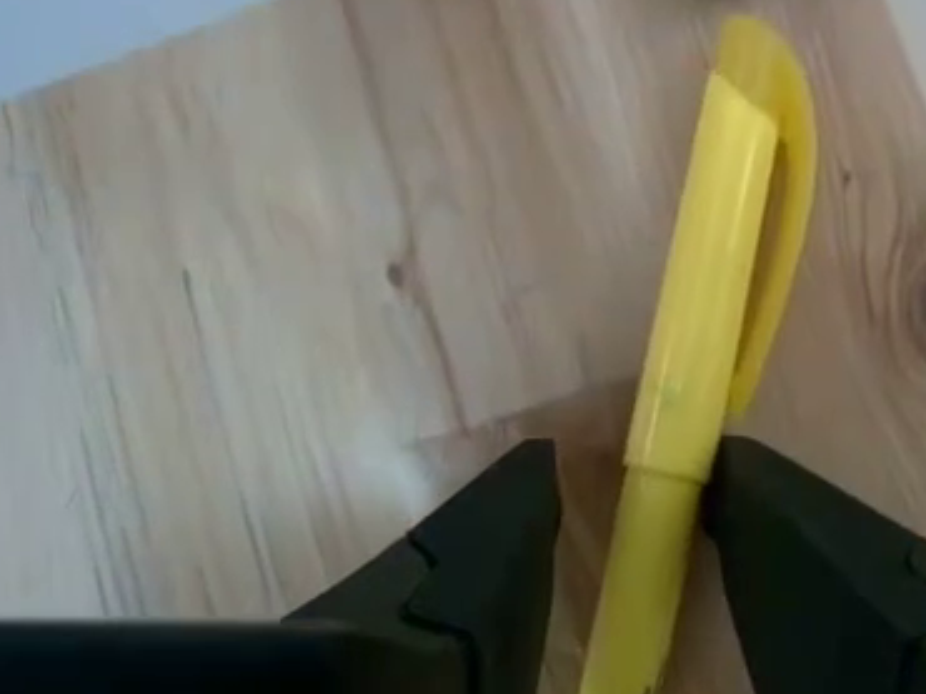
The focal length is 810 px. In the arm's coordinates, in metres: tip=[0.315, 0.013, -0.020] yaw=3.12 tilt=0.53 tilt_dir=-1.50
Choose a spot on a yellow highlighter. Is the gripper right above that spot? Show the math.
Yellow highlighter: pixel (707, 352)
Where the gripper would land: (640, 476)
Gap right in the picture: about 0.007 m
Gap up in the picture: about 0.014 m
Picture right, in the arm's axes = (cos(yaw), sin(yaw)) = (cos(3.12), sin(3.12)) = (-1.000, 0.022)
Picture up, in the arm's axes = (-sin(yaw), cos(yaw)) = (-0.022, -1.000)
Move = gap right * picture right + gap up * picture up = 0.007 * (-1.000, 0.022) + 0.014 * (-0.022, -1.000) = (-0.007, -0.014) m
New position = tip + move = (0.315, 0.013) + (-0.007, -0.014) = (0.308, -0.001) m
Distance to move = sqrt((-0.007)^2 + (-0.014)^2) = 0.016 m
Lined up (within 0.02 m)? 0.016 < 0.02, so yes
